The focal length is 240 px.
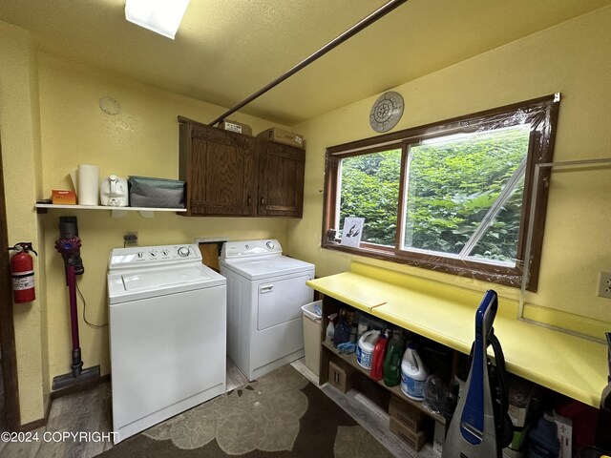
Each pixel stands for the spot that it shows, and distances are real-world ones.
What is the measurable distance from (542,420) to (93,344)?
286 centimetres

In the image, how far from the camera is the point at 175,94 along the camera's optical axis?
2088 millimetres

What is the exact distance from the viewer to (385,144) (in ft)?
6.64

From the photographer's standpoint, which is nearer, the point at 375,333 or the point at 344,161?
the point at 375,333

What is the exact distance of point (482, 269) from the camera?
1.49m

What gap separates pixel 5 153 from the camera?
132cm

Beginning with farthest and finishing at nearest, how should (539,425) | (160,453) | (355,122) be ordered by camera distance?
(355,122) > (160,453) > (539,425)

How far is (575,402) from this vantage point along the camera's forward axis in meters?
1.10

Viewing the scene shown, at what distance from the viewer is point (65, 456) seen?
1.32 meters

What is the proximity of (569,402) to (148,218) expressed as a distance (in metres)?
2.88

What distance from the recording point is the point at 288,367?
84.4 inches

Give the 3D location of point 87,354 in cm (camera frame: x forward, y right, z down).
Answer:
(185, -170, 98)

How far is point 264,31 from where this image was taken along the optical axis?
133 cm

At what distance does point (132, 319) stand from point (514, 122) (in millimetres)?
2511

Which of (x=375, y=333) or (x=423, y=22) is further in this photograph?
(x=375, y=333)

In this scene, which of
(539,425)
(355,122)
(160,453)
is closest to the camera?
(539,425)

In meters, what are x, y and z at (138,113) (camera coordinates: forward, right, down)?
(1.93, -1.36, -0.94)

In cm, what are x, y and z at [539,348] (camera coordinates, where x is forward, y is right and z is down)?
(106, 105, 53)

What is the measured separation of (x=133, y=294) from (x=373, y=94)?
2292 mm

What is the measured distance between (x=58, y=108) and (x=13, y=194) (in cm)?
70

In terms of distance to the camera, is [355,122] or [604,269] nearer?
[604,269]

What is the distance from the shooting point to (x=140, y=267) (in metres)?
1.86

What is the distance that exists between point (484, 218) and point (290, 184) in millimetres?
1731
